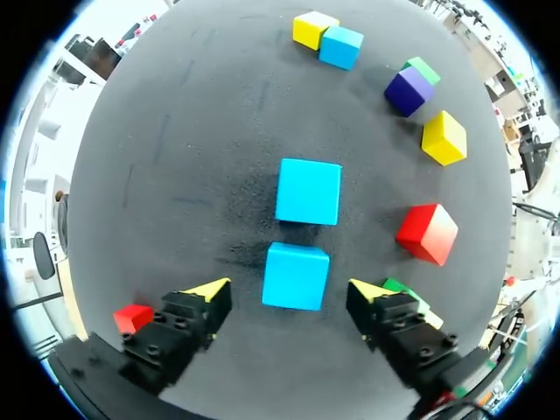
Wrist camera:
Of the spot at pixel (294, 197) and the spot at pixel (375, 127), the spot at pixel (375, 127) is lower.
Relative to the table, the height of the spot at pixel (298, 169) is 30 millimeters.
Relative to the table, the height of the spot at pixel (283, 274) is 30 millimeters.
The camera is 117 millimeters above the table.
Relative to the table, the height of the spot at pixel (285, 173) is 30 millimeters.
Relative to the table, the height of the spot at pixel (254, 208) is 0 millimeters.
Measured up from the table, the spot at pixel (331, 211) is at 30 millimeters.
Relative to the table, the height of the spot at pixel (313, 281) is 30 millimeters.
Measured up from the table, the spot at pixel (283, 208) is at 30 millimeters.
